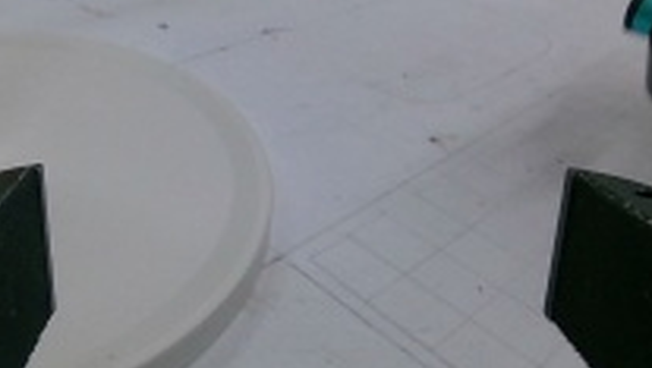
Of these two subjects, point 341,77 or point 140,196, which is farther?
point 341,77

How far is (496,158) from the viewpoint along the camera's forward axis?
29.5 cm

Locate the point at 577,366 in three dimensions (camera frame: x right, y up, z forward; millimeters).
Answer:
(71, -52, 206)

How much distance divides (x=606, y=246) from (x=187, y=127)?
7.29 inches

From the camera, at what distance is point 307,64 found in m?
0.340

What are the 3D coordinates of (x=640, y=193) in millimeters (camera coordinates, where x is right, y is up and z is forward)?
(41, -1, 96)

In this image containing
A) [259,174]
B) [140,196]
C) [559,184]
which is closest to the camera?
[140,196]

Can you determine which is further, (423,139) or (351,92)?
(351,92)

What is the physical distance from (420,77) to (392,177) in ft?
0.315

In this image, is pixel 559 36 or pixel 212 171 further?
pixel 559 36

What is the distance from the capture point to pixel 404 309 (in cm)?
21.1

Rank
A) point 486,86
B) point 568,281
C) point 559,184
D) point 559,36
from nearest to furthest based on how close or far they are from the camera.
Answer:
point 568,281 → point 559,184 → point 486,86 → point 559,36

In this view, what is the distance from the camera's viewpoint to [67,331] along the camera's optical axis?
0.166 meters

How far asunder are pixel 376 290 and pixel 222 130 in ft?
0.282

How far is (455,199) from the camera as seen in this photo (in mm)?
264

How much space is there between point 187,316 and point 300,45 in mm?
209

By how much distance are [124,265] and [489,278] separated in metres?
0.118

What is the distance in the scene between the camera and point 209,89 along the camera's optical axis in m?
0.277

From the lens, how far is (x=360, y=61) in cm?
35.2

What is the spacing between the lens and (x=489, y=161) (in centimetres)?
29.1

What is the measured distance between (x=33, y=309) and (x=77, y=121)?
16.5 cm

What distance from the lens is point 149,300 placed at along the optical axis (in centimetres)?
18.0

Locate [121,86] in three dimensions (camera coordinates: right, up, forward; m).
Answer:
(-0.084, 0.040, 0.270)
